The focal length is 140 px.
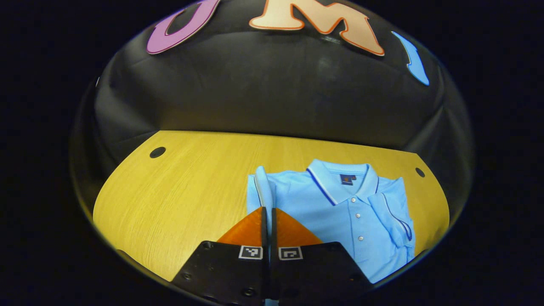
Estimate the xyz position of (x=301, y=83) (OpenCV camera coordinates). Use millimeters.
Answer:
(63, -175, 249)

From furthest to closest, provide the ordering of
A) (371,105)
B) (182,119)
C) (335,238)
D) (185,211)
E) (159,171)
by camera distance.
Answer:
1. (182,119)
2. (371,105)
3. (159,171)
4. (185,211)
5. (335,238)

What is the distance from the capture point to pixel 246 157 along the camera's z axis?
0.276 meters

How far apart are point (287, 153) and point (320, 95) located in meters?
0.167

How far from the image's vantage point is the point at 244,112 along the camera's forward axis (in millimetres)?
313

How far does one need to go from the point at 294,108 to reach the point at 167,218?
35.1 cm

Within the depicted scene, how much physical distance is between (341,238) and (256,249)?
13.2 centimetres

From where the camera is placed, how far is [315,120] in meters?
0.311

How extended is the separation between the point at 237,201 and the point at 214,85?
0.288 metres

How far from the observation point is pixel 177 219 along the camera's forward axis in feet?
0.470

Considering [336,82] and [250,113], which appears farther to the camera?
[250,113]

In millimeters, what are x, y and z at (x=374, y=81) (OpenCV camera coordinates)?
(248, -200, 209)

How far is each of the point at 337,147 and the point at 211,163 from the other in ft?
0.985

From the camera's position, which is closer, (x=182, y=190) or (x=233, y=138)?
(x=182, y=190)

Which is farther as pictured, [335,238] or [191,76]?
[191,76]

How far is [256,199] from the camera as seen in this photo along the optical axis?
0.592 ft

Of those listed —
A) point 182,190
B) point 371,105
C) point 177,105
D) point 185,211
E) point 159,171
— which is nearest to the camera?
point 185,211

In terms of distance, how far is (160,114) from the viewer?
318 mm

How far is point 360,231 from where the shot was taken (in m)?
0.130

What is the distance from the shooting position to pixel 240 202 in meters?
0.186

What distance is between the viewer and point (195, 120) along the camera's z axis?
33.8cm

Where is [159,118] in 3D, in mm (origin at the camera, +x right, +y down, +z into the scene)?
(-388, -141, 331)

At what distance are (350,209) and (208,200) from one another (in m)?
0.216
